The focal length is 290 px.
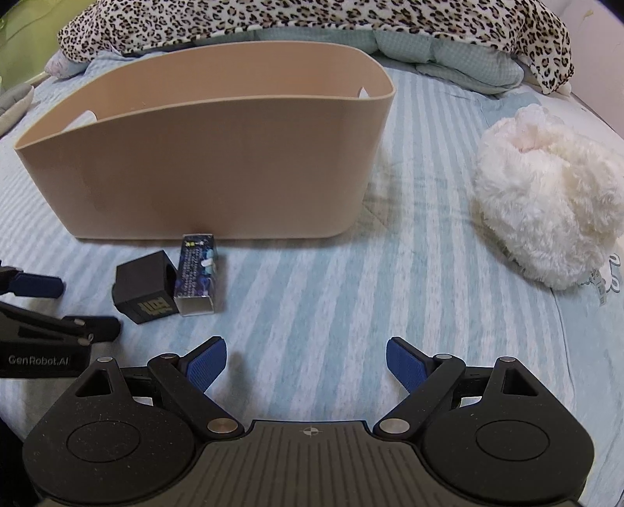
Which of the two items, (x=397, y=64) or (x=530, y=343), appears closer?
(x=530, y=343)

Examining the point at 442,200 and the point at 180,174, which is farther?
the point at 442,200

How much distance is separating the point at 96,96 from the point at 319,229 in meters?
0.300

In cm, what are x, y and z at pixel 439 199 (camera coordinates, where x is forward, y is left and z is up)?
(26.3, -12.8, 7.4)

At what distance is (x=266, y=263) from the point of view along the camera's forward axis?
21.4 centimetres

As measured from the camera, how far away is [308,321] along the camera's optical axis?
0.189 m

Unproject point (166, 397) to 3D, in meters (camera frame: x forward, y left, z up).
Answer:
(0.071, 0.041, -0.035)

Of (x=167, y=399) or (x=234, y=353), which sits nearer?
(x=167, y=399)

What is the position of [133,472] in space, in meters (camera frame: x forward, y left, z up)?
(0.037, 0.033, -0.037)

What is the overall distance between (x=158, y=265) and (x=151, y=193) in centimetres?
4.8

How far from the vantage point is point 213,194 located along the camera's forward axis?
0.172 meters

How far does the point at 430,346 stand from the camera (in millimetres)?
182

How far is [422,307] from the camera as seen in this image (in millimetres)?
198

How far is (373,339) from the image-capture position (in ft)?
0.604

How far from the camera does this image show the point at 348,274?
21.1 cm

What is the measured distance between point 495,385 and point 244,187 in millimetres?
162

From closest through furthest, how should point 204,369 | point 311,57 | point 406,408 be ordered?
point 406,408, point 204,369, point 311,57

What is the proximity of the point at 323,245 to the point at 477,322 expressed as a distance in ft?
0.441

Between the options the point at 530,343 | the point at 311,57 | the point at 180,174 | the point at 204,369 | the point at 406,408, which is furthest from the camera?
the point at 311,57

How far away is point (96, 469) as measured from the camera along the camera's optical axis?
0.034 meters

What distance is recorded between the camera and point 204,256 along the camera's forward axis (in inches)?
7.21

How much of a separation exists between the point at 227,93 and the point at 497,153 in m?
0.289

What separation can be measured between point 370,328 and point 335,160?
0.109 metres
